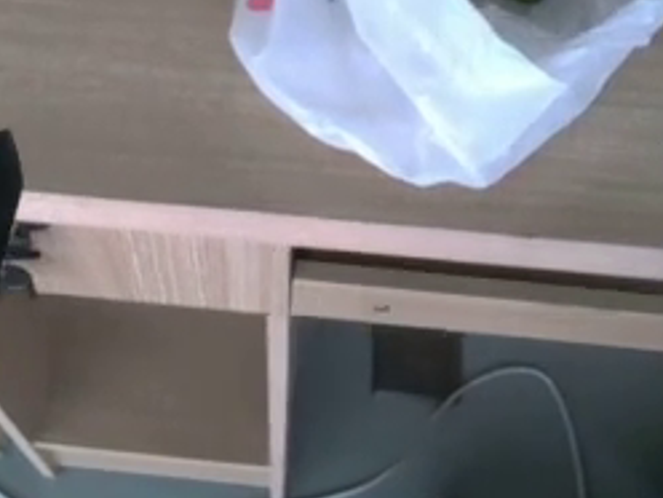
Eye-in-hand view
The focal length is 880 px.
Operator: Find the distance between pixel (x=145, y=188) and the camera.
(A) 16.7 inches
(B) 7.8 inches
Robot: A
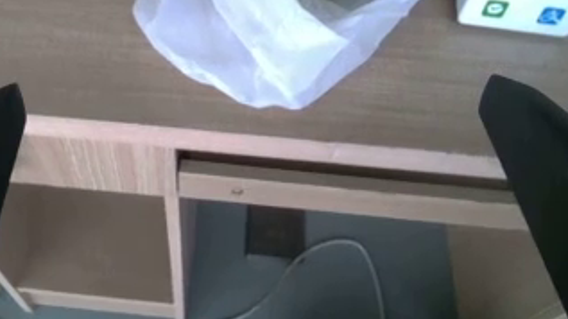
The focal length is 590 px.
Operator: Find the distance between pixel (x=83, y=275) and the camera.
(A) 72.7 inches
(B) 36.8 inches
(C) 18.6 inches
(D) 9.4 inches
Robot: B
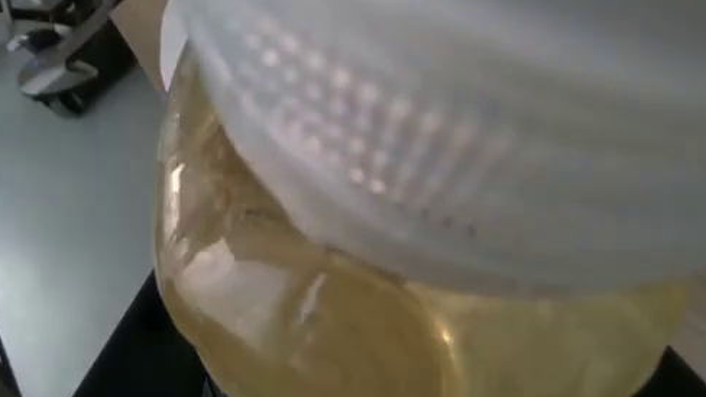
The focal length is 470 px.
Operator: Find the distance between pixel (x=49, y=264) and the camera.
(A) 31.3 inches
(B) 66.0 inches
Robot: B
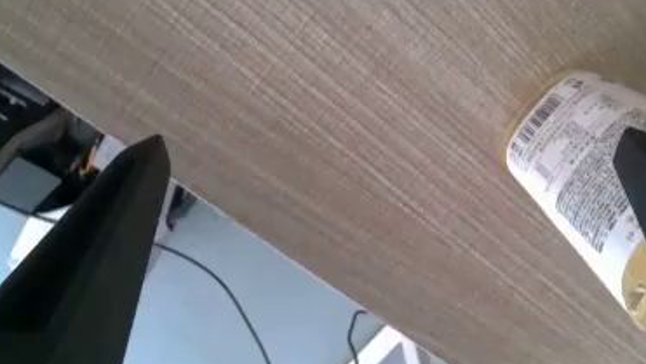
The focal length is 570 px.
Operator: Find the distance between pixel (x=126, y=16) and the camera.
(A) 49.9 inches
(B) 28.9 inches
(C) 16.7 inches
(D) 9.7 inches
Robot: D
